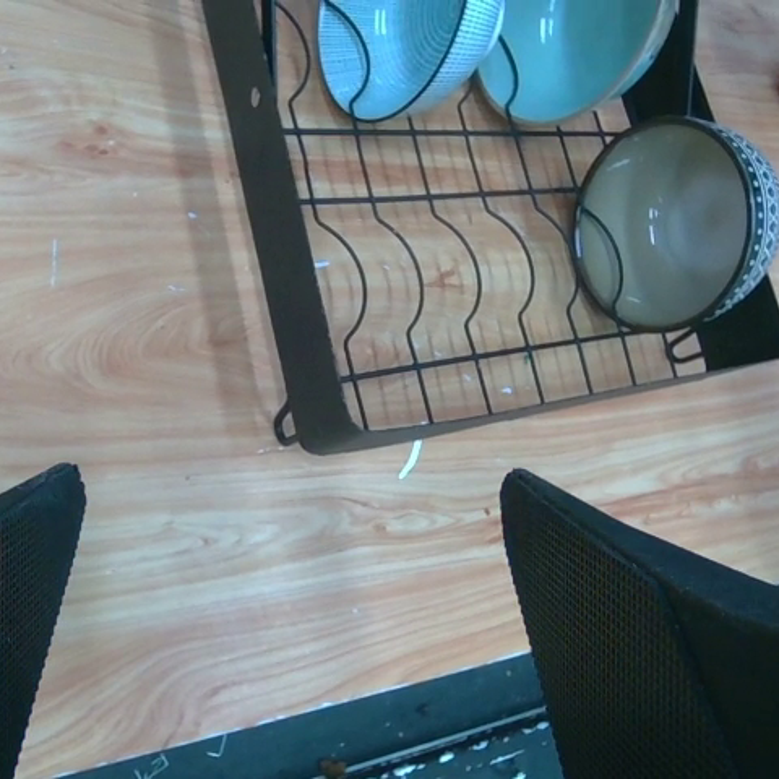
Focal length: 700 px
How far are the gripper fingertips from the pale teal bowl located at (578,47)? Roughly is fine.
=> 37cm
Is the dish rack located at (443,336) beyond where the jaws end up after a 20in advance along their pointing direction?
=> no
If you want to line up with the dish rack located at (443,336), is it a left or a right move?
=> right
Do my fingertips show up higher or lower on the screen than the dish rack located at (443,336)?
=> lower
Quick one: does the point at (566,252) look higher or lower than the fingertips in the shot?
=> higher
